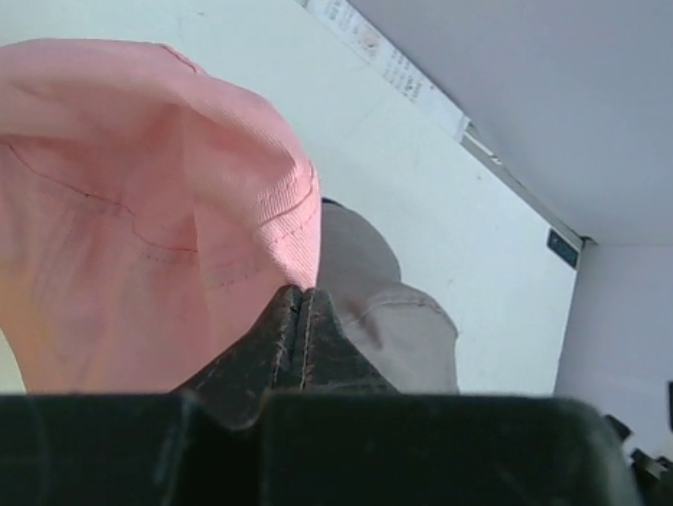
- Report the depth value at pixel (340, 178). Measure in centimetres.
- Relative to the camera, pixel (340, 178) sits at a depth of 64 cm.
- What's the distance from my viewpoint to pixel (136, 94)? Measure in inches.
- Along the camera's viewing axis, pixel (136, 94) is 7 in out.
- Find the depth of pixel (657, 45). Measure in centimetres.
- The estimated depth of pixel (657, 45) from the camera is 56 cm.
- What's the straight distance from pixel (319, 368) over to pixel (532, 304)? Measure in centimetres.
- Measured in 3D, the distance from pixel (319, 368) to pixel (532, 304) is 87 cm.
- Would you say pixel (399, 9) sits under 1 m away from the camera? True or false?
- true
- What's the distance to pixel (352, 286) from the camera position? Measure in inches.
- The camera sees pixel (352, 286) at a depth of 14 in.
